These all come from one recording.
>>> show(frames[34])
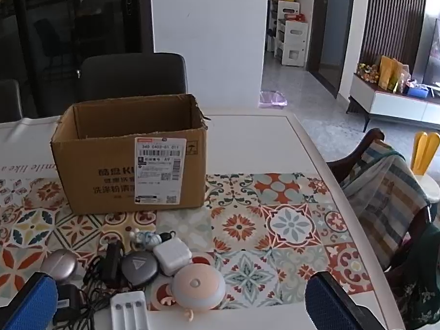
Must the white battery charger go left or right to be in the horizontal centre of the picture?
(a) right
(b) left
a
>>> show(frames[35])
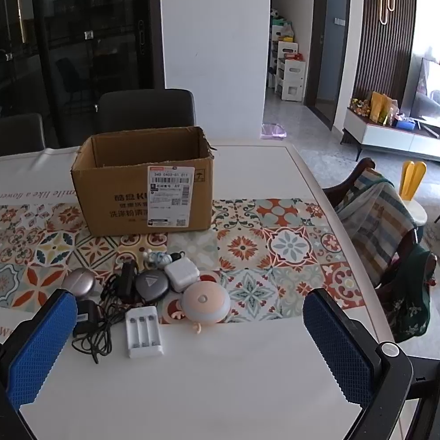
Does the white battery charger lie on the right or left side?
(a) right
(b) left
b
